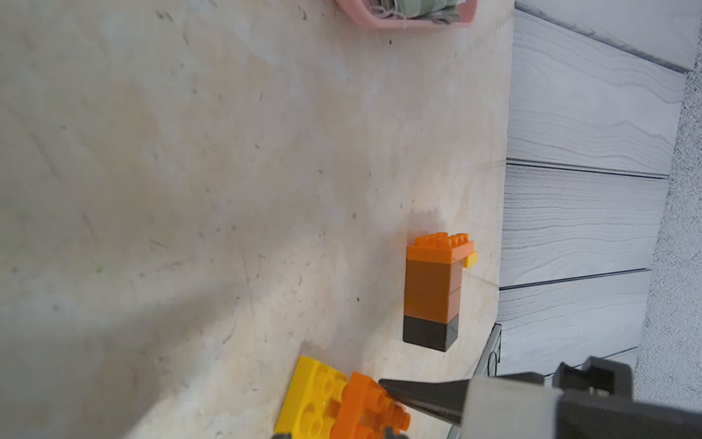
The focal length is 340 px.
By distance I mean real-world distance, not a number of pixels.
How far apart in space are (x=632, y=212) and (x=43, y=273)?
0.672 meters

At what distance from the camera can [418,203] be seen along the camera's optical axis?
25.5 cm

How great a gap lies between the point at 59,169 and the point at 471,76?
36.2 centimetres

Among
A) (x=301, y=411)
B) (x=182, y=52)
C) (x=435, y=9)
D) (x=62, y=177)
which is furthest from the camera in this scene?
(x=435, y=9)

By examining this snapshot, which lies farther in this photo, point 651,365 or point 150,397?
point 651,365

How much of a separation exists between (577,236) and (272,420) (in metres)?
0.595

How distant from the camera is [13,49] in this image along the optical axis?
64mm

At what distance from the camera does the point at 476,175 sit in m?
0.410

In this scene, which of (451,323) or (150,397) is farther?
(451,323)

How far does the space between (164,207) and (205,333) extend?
0.039 m

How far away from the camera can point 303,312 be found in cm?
14.4

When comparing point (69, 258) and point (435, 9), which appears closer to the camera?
point (69, 258)

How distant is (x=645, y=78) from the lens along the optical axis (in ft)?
1.644

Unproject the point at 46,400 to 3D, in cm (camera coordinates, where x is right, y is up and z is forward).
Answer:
(-6.7, -3.7, 6.7)

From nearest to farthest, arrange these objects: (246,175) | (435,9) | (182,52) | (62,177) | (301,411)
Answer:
(62,177) < (182,52) < (246,175) < (301,411) < (435,9)

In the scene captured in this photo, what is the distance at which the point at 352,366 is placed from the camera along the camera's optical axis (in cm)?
18.4

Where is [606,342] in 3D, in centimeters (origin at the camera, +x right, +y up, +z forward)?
(42.8, -19.5, 58.4)

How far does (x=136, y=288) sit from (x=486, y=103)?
0.427 m

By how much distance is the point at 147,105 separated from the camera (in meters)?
0.086

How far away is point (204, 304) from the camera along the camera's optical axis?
0.332ft

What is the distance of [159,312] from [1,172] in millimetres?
45

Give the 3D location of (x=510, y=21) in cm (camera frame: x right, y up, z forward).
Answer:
(21.6, 25.0, 50.6)

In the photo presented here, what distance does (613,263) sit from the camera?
559 mm
